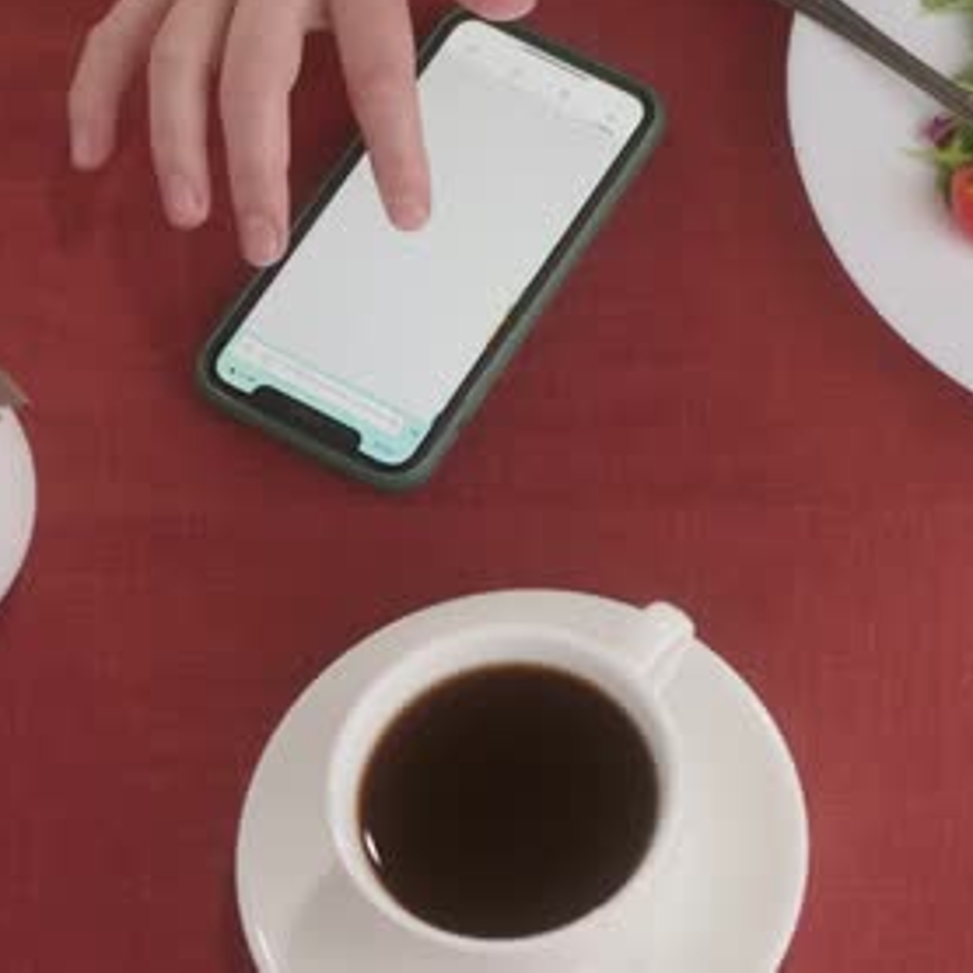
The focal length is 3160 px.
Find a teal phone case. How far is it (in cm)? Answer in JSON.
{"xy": [495, 344], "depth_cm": 99.3}
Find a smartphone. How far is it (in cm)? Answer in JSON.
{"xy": [446, 281], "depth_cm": 100.0}
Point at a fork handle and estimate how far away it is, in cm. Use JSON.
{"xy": [831, 12], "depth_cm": 100.9}
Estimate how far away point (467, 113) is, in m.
1.020
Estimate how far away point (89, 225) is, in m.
1.016
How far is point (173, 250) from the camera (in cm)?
101.3
